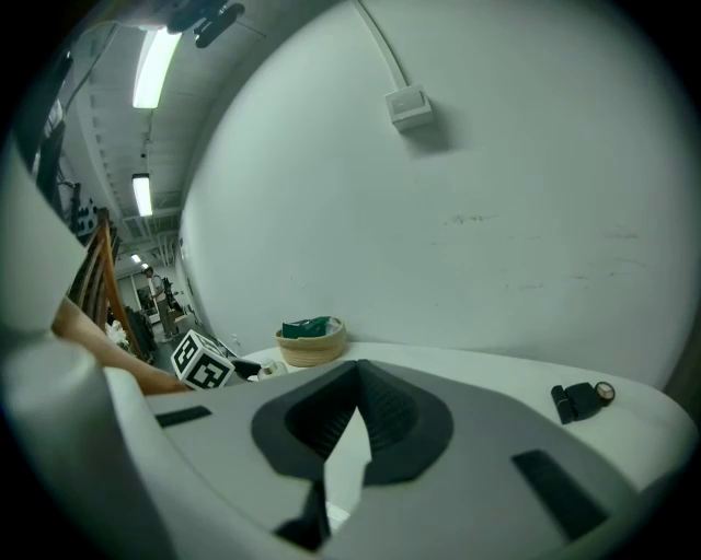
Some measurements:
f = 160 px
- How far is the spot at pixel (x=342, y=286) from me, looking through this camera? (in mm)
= 506
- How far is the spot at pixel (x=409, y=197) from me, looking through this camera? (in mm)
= 341
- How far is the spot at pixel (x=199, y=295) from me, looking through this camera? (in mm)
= 2086
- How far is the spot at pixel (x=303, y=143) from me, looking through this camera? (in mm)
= 438
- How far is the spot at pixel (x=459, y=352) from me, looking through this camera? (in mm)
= 355
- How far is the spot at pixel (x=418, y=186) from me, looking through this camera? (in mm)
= 323
